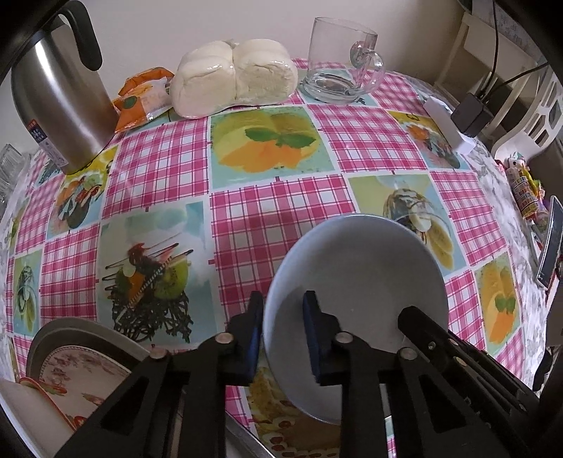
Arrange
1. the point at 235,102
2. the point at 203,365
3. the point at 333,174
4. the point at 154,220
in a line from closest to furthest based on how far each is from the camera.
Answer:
the point at 203,365 → the point at 154,220 → the point at 333,174 → the point at 235,102

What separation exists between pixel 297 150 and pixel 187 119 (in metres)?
0.145

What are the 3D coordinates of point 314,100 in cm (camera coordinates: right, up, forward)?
(4.6, 18.9, 24.3)

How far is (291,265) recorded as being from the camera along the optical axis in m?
0.118

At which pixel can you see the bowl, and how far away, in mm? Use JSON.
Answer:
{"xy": [355, 271], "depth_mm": 140}

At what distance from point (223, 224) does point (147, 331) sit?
0.107 m

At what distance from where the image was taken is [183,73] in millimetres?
156

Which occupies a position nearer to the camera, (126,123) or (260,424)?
(260,424)

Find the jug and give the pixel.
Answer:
(59, 102)

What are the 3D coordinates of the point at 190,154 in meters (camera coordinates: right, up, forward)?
(-0.092, 0.089, 0.193)

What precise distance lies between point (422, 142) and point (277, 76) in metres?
0.209

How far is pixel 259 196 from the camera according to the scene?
0.180 metres

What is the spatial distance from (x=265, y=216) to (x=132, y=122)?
0.217 m

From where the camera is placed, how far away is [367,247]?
5.33 inches

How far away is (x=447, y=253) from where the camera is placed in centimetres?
17.2

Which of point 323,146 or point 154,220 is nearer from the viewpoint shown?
point 154,220

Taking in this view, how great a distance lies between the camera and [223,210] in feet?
0.570

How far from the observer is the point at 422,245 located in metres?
0.117

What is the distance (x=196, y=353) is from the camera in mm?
70
